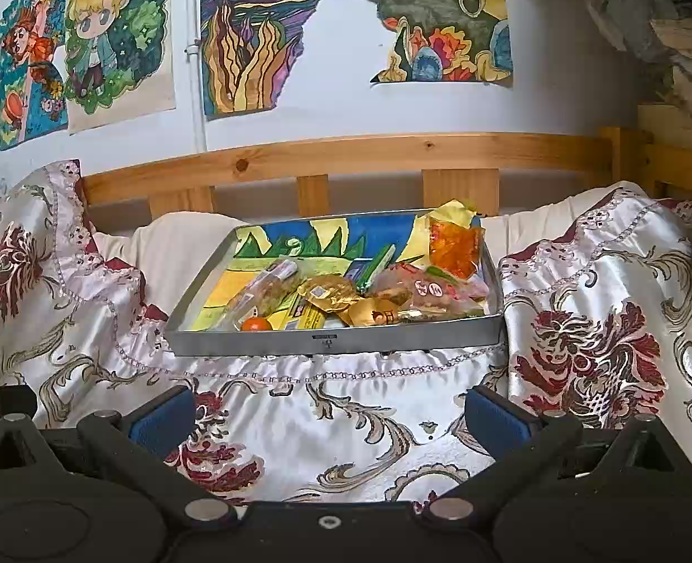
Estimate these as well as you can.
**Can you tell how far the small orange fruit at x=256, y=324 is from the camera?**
About 414 mm

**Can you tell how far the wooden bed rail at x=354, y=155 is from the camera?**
About 596 mm

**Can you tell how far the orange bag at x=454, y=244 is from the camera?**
About 458 mm

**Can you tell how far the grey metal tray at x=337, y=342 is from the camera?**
About 392 mm

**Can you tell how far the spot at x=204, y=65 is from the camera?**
About 619 mm

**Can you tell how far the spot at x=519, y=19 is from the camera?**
About 552 mm

